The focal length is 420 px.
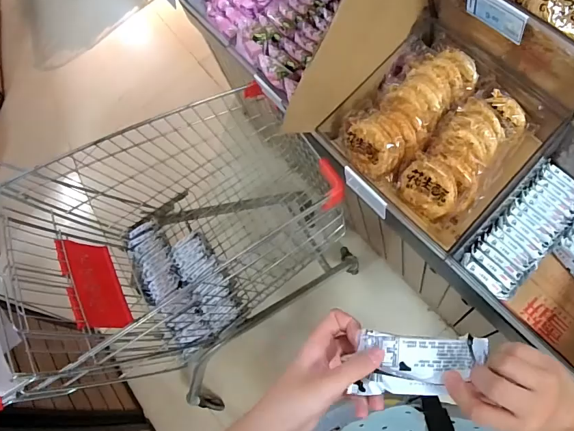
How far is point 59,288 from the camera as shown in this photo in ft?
2.553

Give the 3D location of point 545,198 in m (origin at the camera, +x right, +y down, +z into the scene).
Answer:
(0.432, -0.021, 0.612)

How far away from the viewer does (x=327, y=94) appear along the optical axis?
0.640 meters

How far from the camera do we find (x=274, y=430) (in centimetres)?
27.2

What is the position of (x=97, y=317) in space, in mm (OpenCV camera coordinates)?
(-410, 219, 813)

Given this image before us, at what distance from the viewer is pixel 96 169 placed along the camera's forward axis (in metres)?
0.900

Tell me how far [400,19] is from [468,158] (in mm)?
249

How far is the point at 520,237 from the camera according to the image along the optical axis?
1.990 ft

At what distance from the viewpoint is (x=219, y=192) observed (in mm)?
1126

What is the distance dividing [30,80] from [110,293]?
2073 millimetres

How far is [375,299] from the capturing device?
136.6cm

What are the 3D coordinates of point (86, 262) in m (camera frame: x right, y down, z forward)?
(-0.465, 0.116, 0.883)

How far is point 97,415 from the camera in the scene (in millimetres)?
1082

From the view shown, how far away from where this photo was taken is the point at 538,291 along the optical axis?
24.19 inches
